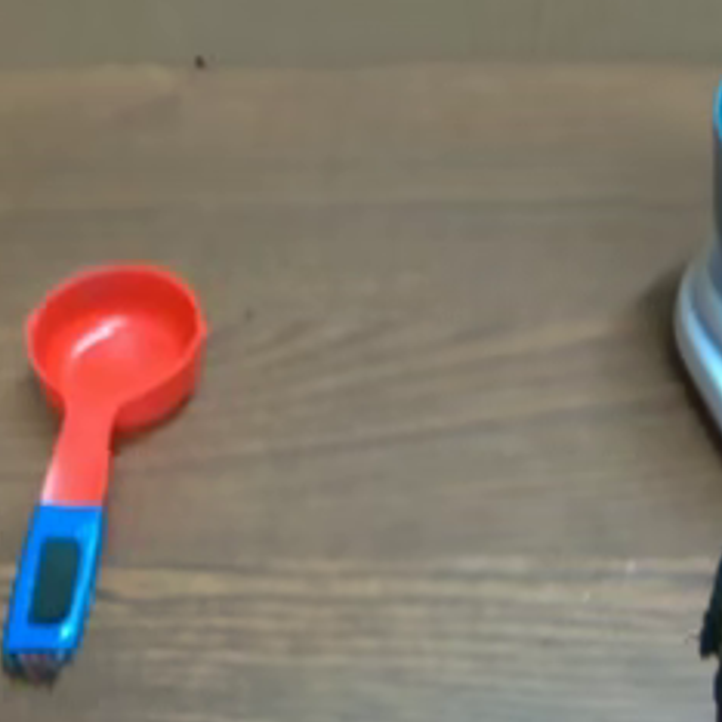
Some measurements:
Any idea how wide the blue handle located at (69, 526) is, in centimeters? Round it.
2
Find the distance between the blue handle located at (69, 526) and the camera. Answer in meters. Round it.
0.31
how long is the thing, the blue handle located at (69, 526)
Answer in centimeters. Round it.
5
